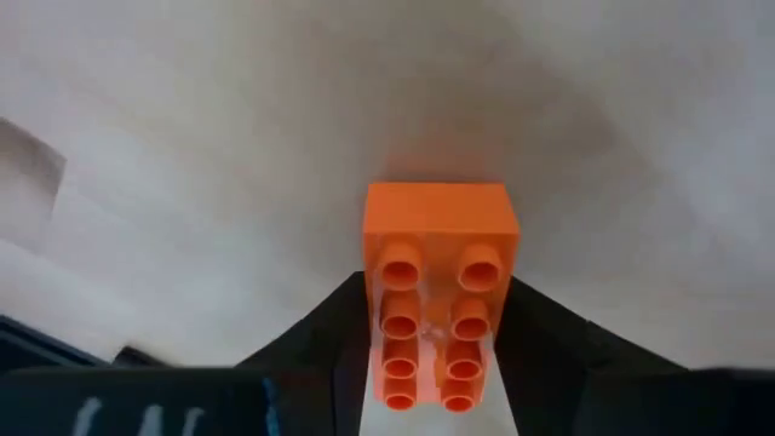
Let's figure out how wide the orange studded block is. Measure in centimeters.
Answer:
3.0 cm
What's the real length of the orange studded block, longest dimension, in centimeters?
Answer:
6.0 cm
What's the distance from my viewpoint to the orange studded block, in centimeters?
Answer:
8.1 cm
